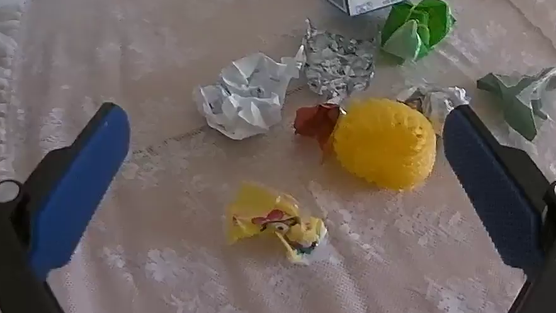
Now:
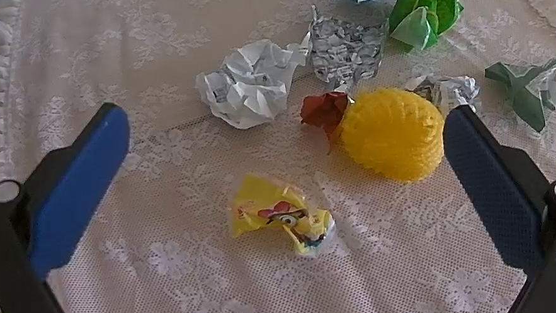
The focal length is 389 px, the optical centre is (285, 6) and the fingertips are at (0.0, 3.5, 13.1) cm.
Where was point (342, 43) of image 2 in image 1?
[335, 56]
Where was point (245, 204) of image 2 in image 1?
[239, 212]
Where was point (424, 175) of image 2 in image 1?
[416, 183]
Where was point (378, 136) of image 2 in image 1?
[370, 146]
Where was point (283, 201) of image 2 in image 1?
[277, 209]
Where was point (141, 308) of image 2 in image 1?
out of view
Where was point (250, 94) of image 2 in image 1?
[244, 105]
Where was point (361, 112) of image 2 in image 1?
[352, 123]
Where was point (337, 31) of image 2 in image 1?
[330, 44]
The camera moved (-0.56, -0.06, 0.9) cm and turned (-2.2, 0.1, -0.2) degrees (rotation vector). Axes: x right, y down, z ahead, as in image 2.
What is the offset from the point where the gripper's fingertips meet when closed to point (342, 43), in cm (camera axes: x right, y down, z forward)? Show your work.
Same point in image 1: (335, 56)
Lens distortion: small
Without the rotation = (335, 56) rotated by (2.2, -0.1, 0.2) degrees = (334, 41)
Shift in x = 334 − 342 = -8 px, too small to triangulate
Depth ≈ 35.9 cm
Right of the camera = (x − centre x) × depth ÷ focal length = (342 − 285) × 35.9 ÷ 389 = 5.3 cm
Down from the camera = (y − centre y) × depth ÷ focal length = (43 − 6) × 35.9 ÷ 389 = 3.4 cm
Offset = (right, down, depth) − fingertips = (5.3, 3.4, 35.9) − (0.0, 3.5, 13.1) = (5.3, -0.1, 22.8) cm
Between the fingers? no
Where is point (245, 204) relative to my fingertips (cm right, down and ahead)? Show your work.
Same point in image 1: (239, 212)
Lens distortion: too large to triangulate
Depth ≈ 23.9 cm
Right of the camera ≈ -2.7 cm
Down from the camera ≈ 13.5 cm
Offset = (right, down, depth) − fingertips = (-2.7, 13.5, 23.9) − (0.0, 3.5, 13.1) = (-2.7, 10.0, 10.8) cm
Between the fingers? no
